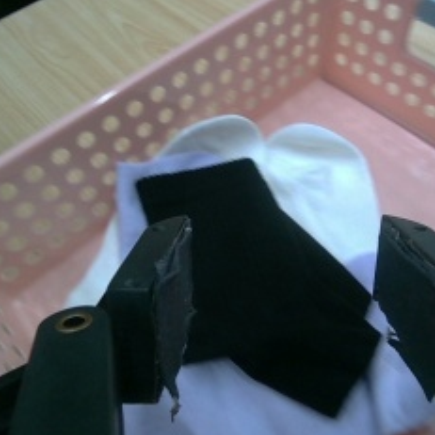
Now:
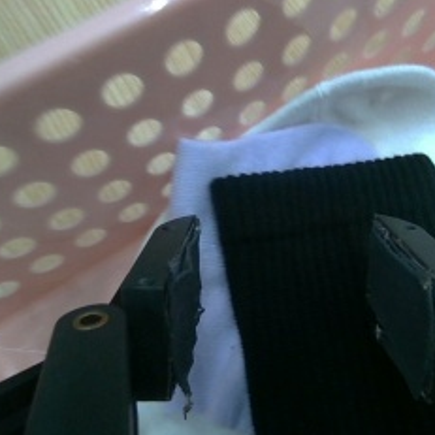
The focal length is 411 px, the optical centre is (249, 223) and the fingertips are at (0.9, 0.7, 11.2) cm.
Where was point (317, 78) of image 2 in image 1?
[181, 127]
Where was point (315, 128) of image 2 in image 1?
[191, 154]
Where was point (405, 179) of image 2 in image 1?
[244, 172]
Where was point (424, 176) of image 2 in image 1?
[254, 169]
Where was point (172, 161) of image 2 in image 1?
[115, 177]
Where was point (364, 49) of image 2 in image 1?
[205, 112]
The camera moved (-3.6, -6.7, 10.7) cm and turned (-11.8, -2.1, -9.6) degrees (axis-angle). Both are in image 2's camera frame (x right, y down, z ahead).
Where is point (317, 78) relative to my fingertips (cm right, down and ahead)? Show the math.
In image 1: (181, 127)
Lens distortion: small
With the camera's turn undone = (181, 127) rotated by (11.8, 2.1, 9.6) degrees = (217, 23)
Disparity in x = 217 − 317 = -100 px
Pixels from centre = 217 − 249 = -32 px
Depth = (focal length × move right − pixels from centre × move ahead) / disparity = (411 × (-3.6) − (-32) × 10.7) / (-100) = (-1479.6 − (-342.4)) / (-100) = -1137.2 / (-100) = 11.4 cm
Right of the camera = (x − centre x) × depth / focal length = (317 − 249) × 11.4 / 411 = 1.9 cm
Down from the camera = (y − centre y) × depth / focal length = (78 − 223) × 11.4 / 411 = -4.0 cm
Offset = (right, down, depth) − fingertips = (1.9, -4.0, 11.4) − (0.9, 0.7, 11.2) = (1.0, -4.7, 0.2) cm
Between the fingers? no
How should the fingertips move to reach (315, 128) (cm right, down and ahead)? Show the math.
In image 1: (191, 154)
Lens distortion: small
With the camera's turn undone = (191, 154) rotated by (11.8, 2.1, 9.6) degrees = (224, 55)
Disparity in x = 224 − 315 = -91 px
Pixels from centre = 224 − 249 = -25 px
Depth = (focal length × move right − pixels from centre × move ahead) / disparity = (411 × (-3.6) − (-25) × 10.7) / (-91) = (-1479.6 − (-267.5)) / (-91) = -1212.1 / (-91) = 13.3 cm
Right of the camera = (x − centre x) × depth / focal length = (315 − 249) × 13.3 / 411 = 2.1 cm
Down from the camera = (y − centre y) × depth / focal length = (128 − 223) × 13.3 / 411 = -3.1 cm
Offset = (right, down, depth) − fingertips = (2.1, -3.1, 13.3) − (0.9, 0.7, 11.2) = (1.2, -3.8, 2.1) cm
Between the fingers? no
